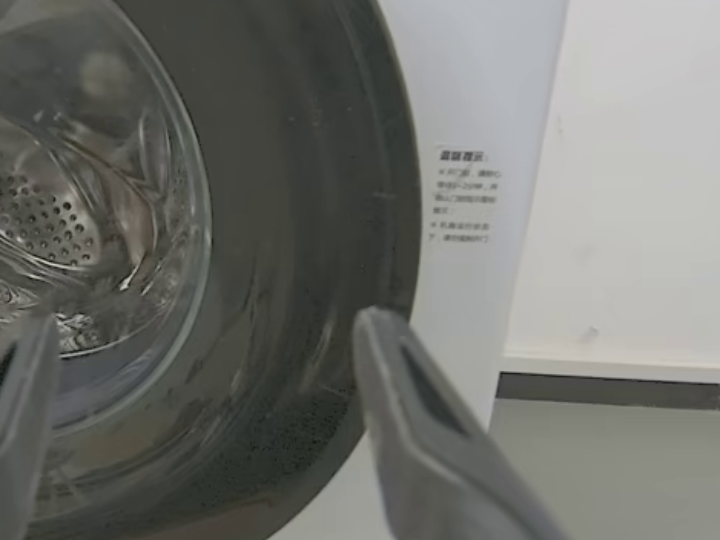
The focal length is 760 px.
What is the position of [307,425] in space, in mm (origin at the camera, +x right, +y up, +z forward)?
(-27, -77, 378)

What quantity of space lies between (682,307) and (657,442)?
0.178 m

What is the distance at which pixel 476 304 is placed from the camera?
40.6 cm

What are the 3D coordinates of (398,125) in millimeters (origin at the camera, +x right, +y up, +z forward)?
(14, 59, 320)

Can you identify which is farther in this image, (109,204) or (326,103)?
(109,204)

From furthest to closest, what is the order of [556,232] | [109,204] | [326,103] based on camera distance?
1. [556,232]
2. [109,204]
3. [326,103]

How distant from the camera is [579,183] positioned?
3.258 ft

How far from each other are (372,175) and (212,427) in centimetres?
16.4

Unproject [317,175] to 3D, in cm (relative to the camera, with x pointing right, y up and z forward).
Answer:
(-2.0, 4.1, 33.3)

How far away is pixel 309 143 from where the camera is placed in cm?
32.8

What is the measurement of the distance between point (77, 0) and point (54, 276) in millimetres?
179

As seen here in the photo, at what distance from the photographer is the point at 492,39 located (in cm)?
35.7

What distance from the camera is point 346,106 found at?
0.317 m

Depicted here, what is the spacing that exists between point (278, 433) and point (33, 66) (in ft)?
0.762

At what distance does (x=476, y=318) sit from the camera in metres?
0.408

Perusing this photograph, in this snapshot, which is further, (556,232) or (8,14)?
(556,232)

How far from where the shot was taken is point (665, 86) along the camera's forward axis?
947 mm

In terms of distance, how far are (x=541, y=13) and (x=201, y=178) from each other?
0.166 meters

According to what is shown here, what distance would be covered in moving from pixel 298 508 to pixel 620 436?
2.579 ft

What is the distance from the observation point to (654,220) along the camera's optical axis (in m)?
1.020

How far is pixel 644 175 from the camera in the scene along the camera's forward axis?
0.994 m

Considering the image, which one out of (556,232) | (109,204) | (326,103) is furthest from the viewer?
(556,232)

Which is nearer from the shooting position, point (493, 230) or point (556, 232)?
point (493, 230)
